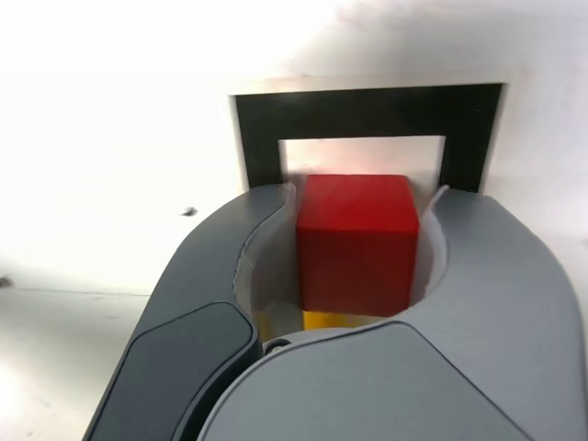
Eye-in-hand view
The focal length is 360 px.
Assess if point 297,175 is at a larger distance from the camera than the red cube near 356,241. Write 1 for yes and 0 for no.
1

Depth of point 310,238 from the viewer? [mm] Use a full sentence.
From the lens, point 310,238 is about 117 mm away.

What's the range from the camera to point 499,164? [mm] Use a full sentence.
Point 499,164 has a depth from the camera of 136 mm.

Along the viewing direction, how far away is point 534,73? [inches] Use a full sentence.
From the viewpoint of this photo, point 534,73 is 4.6 in away.

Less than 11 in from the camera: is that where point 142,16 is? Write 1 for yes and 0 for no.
1

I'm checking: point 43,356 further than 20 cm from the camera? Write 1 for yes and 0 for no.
1

